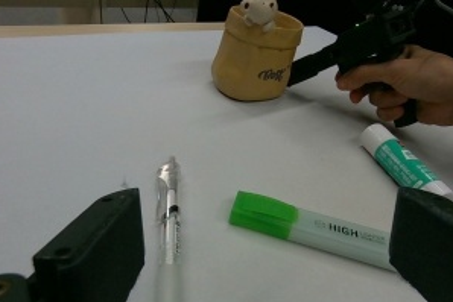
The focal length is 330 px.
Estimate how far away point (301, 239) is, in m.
0.205
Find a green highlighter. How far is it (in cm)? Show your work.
Position in the image: (323, 229)
Edges: (310, 246), (320, 214)
Size in pixels = √((320 − 310)² + (246 − 214)²) = 34 px
Real size ≈ 2.2 cm
Depth = focal length × real size ÷ size in pixels = 330 × 2.2 ÷ 34 = 21.4 cm
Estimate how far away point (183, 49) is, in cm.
43.0
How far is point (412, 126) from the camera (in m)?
0.391
